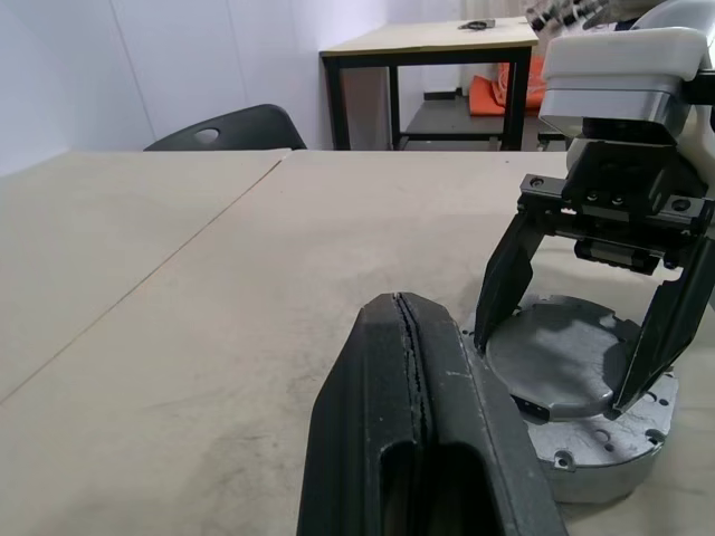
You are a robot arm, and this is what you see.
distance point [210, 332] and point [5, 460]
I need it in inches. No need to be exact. 4 inches
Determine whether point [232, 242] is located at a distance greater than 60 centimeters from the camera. no
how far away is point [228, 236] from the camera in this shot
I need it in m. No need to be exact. 0.39 meters
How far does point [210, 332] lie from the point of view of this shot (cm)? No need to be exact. 27 centimeters
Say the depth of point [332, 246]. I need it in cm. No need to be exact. 36 centimeters
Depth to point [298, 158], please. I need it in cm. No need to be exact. 56 centimeters
